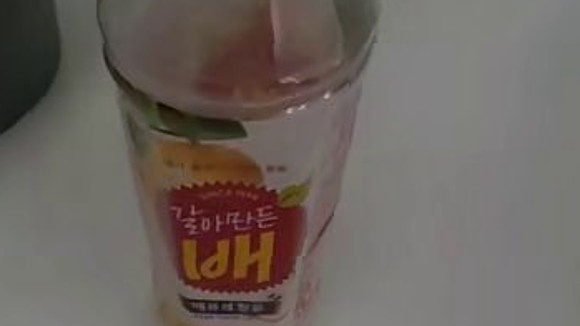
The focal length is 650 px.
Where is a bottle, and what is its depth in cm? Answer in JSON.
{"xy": [240, 20], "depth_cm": 13.4}
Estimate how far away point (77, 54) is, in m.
0.368
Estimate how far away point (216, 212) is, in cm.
18.1
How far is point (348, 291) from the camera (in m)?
0.282
